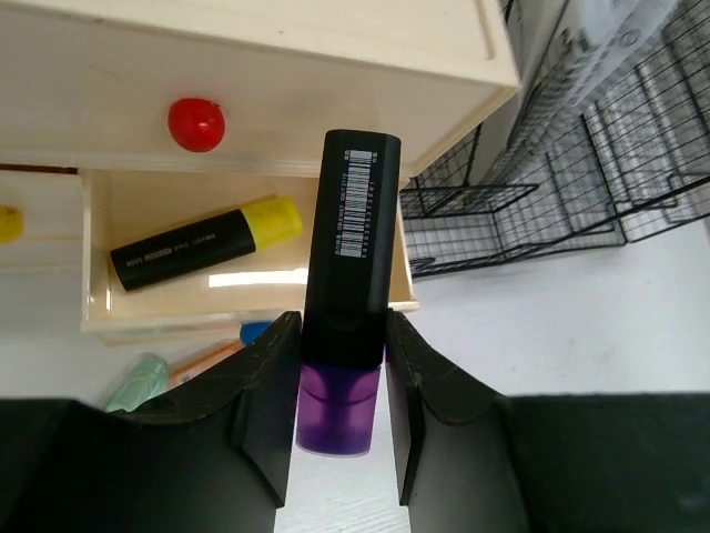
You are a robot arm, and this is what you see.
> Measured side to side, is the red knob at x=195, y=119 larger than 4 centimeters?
No
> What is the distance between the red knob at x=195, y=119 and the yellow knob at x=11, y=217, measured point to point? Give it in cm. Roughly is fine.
11 centimeters
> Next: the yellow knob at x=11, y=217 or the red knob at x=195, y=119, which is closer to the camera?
The red knob
